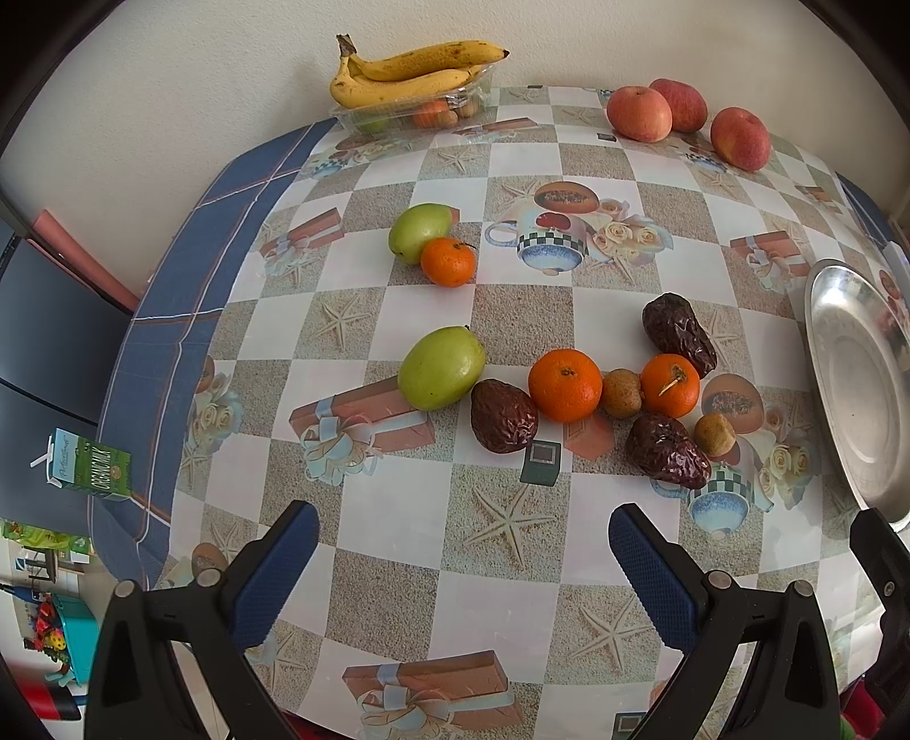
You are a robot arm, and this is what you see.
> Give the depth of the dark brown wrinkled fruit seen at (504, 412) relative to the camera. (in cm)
16.4
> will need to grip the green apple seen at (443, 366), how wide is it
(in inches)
1.9
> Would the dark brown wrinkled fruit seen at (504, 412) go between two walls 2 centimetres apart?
no
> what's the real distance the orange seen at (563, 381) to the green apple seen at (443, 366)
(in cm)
6.0
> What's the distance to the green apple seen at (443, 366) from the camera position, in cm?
17.5
